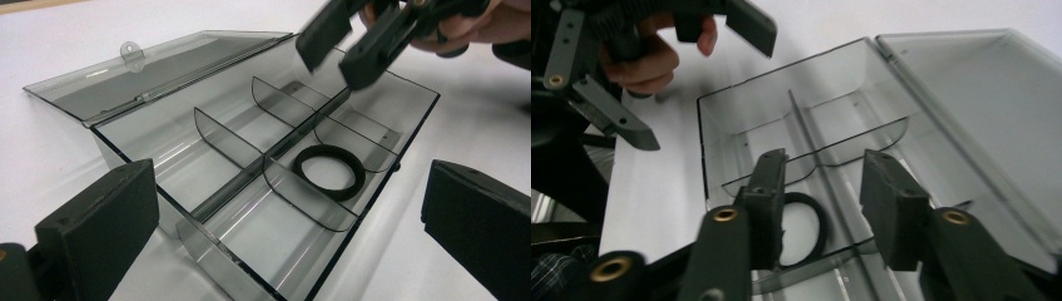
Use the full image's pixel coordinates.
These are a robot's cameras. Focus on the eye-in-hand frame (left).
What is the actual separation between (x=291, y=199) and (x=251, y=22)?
281 mm

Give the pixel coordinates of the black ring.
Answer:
(329, 171)

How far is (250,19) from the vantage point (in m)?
0.365

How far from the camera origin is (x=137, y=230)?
7.4 centimetres

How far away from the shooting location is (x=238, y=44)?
0.306 meters

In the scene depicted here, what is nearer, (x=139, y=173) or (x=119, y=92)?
(x=139, y=173)

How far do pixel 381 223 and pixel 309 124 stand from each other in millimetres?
79

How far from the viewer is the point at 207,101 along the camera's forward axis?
188 millimetres

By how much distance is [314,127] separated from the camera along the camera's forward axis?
0.200 meters

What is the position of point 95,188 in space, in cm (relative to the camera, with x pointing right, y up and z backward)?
(-4.2, -0.9, -6.7)

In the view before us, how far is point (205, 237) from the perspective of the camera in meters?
0.098

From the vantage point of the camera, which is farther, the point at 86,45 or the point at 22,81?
the point at 86,45

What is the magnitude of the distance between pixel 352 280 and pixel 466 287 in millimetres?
63

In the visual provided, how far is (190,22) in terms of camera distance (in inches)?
13.26

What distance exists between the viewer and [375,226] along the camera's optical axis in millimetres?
164

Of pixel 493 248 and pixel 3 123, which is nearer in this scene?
pixel 493 248

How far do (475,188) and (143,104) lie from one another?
0.147 metres

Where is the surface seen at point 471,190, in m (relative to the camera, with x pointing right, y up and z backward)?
(0.052, -0.010, -0.068)
